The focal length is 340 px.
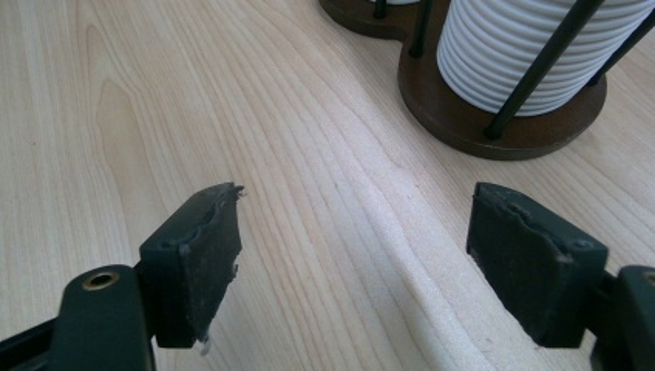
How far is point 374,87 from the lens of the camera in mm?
198

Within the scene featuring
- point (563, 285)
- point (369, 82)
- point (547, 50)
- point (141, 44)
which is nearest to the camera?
point (563, 285)

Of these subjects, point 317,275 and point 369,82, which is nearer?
point 317,275

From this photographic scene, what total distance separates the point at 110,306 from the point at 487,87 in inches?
6.61

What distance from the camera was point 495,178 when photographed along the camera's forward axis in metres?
0.169

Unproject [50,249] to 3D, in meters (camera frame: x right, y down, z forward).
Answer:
(-0.140, 0.033, 0.169)

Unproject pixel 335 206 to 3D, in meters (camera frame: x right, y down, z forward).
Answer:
(0.005, 0.011, 0.168)

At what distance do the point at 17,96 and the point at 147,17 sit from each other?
0.320 feet

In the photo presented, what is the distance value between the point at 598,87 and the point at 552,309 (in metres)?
0.163

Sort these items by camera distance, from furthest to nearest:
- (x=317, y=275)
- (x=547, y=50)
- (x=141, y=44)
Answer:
(x=141, y=44) → (x=317, y=275) → (x=547, y=50)

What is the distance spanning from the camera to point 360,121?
189 mm

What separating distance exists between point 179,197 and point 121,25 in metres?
0.152

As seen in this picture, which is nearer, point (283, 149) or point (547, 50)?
point (547, 50)

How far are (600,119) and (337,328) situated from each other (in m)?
0.176

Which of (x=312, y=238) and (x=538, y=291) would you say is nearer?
(x=538, y=291)

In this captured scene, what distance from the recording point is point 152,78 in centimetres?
21.4

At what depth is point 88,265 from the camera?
0.164 meters

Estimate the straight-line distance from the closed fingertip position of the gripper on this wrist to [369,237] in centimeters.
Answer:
5.3

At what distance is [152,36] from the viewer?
0.231 meters

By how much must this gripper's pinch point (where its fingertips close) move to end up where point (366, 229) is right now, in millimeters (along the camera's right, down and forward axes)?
(11, 15, 50)

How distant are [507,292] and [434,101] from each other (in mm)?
120

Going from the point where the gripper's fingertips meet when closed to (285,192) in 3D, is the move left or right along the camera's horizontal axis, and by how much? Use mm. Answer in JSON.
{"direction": "left", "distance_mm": 30}

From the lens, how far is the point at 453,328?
14.1 cm

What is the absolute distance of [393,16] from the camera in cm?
20.6

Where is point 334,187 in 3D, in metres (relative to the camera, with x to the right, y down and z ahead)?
(0.004, 0.001, 0.173)

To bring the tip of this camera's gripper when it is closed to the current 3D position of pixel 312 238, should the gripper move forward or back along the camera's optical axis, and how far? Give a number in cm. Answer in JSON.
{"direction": "forward", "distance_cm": 5.0}

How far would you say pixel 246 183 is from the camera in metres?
0.177
